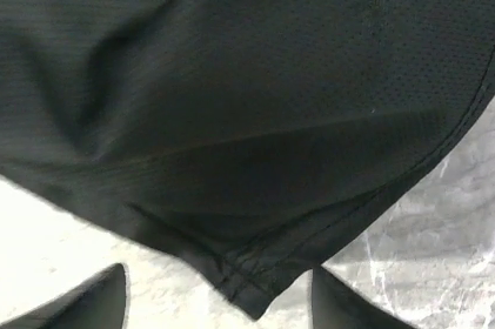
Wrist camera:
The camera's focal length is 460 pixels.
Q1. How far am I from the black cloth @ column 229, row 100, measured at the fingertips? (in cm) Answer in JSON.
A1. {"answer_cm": 5.9}

